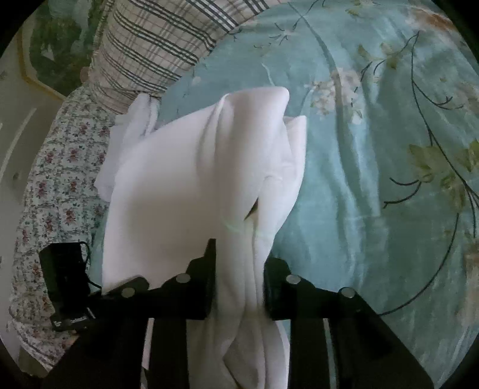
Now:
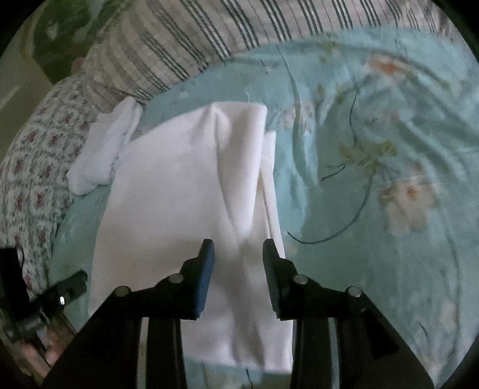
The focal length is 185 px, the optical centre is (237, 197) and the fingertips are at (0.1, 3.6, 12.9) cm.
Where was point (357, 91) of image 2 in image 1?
[411, 52]
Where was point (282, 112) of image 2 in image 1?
[316, 87]
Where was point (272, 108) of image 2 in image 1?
[302, 82]
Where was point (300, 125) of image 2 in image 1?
[344, 106]
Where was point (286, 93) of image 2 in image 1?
[317, 60]
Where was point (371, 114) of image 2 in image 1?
[442, 89]
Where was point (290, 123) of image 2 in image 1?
[331, 103]
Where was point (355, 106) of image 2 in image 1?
[416, 75]
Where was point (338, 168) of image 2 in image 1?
[410, 187]
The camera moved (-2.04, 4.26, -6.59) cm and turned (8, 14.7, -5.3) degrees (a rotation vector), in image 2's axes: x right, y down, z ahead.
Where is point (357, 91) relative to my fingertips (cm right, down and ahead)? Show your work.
Match in image 1: (411, 52)
Lens distortion: too large to triangulate
Depth by eye ≈ 18.7 cm
Right of the camera ≈ 16.7 cm
Down from the camera ≈ -14.9 cm
Offset = (right, down, depth) - fingertips = (16.7, -14.9, 18.7) - (0.1, 3.6, 12.9) = (16.6, -18.5, 5.8) cm
Would closing now pinch that exact spot? no
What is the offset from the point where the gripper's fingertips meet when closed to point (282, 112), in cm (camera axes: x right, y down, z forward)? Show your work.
Match in image 1: (316, 87)
Lens distortion: too large to triangulate
Depth by eye ≈ 24.0 cm
Right of the camera ≈ 6.4 cm
Down from the camera ≈ -12.3 cm
Offset = (right, down, depth) - fingertips = (6.4, -12.3, 24.0) - (0.1, 3.6, 12.9) = (6.3, -15.9, 11.1) cm
Would closing now pinch that exact spot? no
